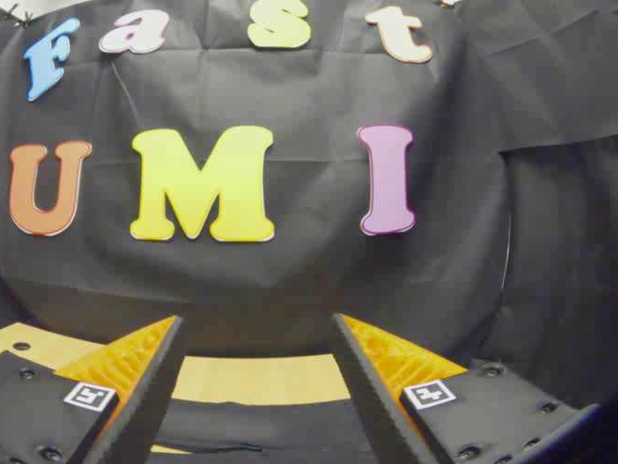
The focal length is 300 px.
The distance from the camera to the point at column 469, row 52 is eighty-nine centimetres.
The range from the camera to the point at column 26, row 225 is forty-nine centimetres.
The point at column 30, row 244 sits fifty centimetres from the camera.
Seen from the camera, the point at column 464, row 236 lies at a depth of eighty-four centimetres.
